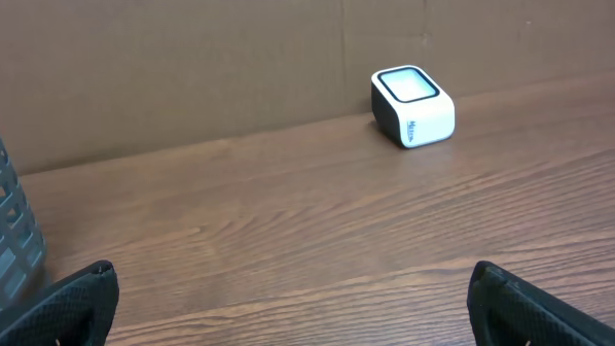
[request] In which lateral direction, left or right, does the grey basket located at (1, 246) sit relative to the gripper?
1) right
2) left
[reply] 2
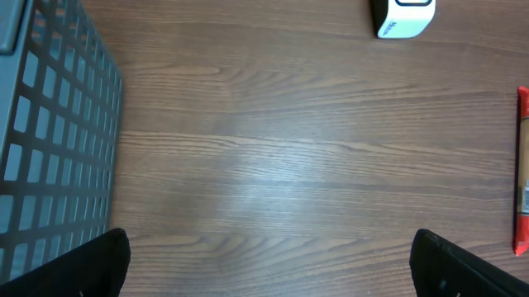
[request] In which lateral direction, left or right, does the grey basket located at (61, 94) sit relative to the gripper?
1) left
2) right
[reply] 1
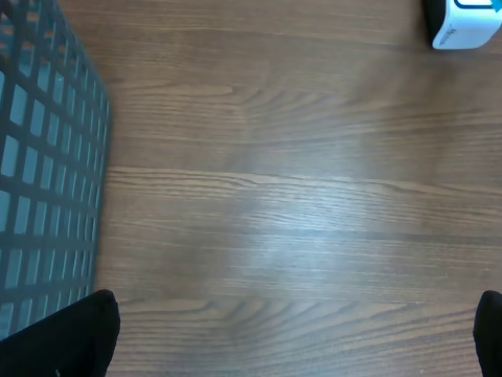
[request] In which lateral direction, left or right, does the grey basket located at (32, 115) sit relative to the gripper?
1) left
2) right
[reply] 1
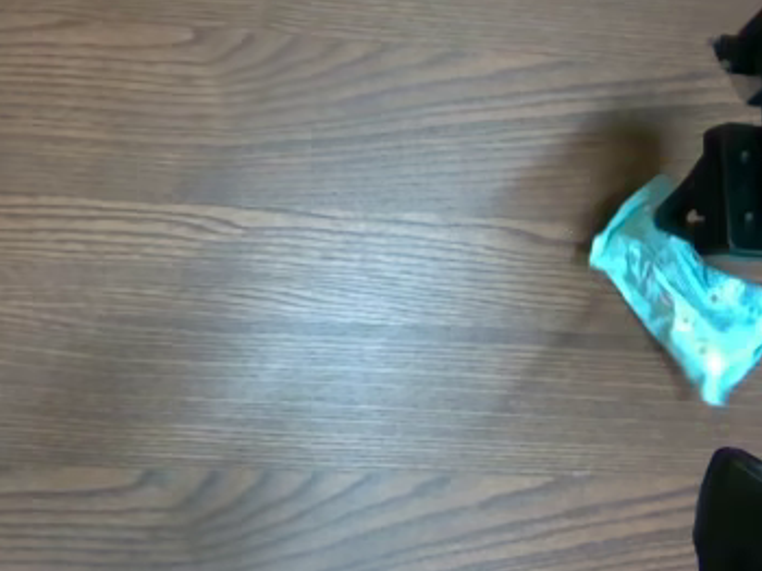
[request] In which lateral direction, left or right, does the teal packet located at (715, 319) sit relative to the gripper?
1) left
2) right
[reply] 2
